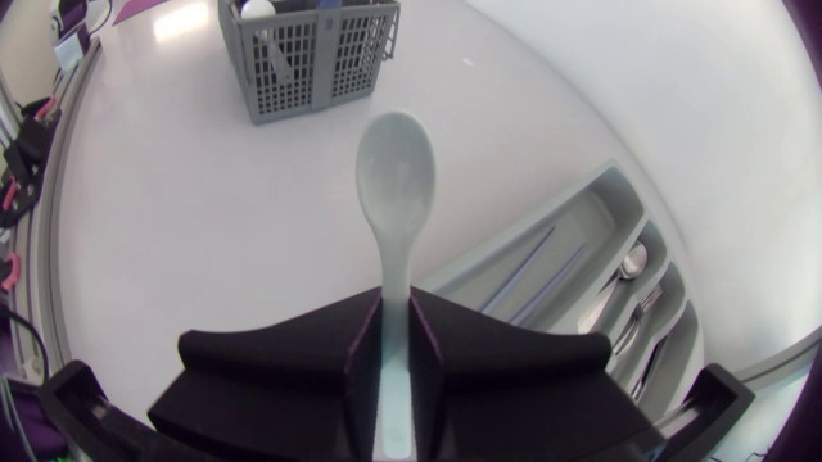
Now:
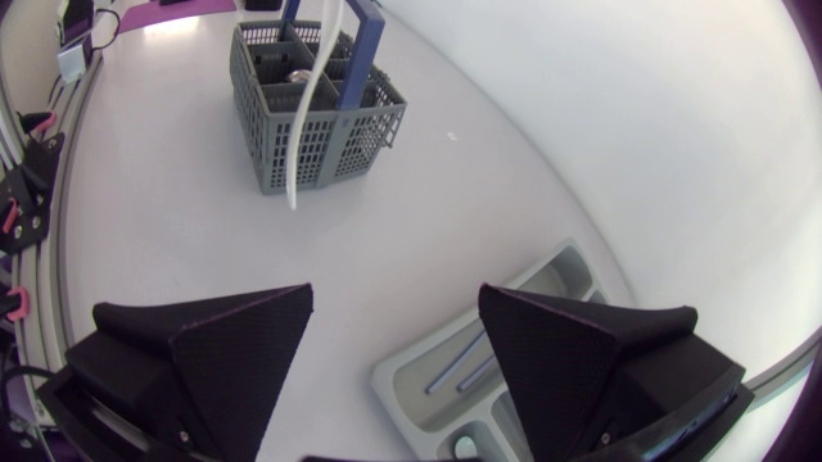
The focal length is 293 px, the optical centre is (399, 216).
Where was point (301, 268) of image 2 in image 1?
[293, 194]
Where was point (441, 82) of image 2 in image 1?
[451, 17]
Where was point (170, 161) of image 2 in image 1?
[161, 112]
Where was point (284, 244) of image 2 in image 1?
[275, 170]
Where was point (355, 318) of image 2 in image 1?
[358, 247]
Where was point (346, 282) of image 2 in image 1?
[347, 206]
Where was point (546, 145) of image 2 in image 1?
[573, 74]
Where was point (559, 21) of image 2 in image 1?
out of view
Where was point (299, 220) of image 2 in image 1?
[294, 144]
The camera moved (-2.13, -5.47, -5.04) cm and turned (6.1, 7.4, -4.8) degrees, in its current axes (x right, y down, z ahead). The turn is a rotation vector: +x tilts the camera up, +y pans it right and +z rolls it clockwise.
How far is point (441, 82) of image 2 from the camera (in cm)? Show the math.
Same point in image 1: (451, 17)
Lens distortion: too large to triangulate
Estimated depth ≈ 64.0 cm
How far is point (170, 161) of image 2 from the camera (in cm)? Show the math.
Same point in image 1: (161, 112)
Lens distortion: too large to triangulate
Estimated depth ≈ 26.8 cm
